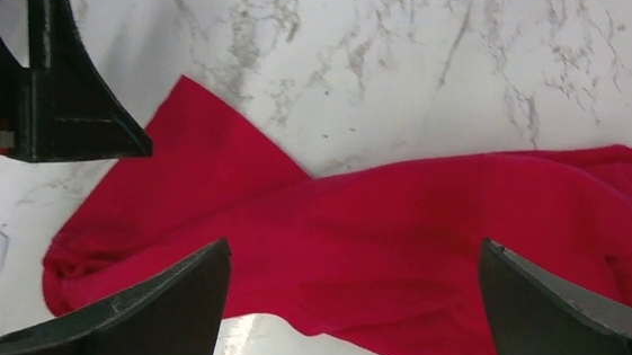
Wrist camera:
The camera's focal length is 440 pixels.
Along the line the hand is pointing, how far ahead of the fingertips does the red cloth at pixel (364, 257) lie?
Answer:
9.4 cm
